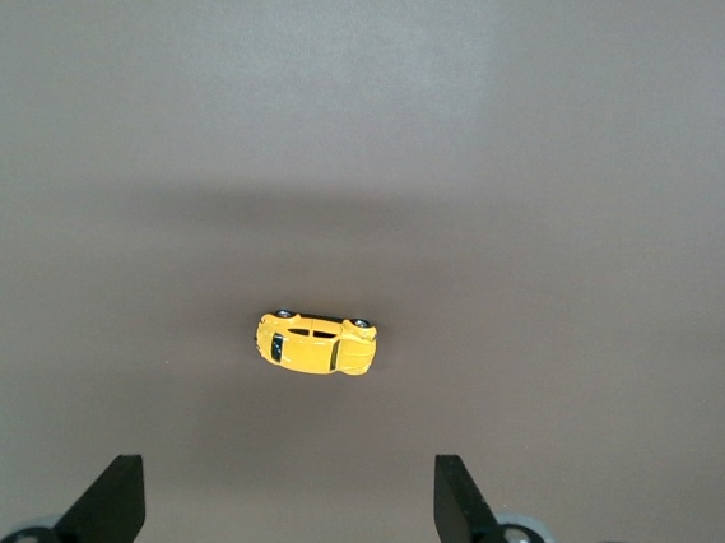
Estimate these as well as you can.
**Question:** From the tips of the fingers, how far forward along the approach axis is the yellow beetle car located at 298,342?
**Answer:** Looking down the gripper's axis, the fingertips are behind the yellow beetle car located at 298,342 by 10 in.

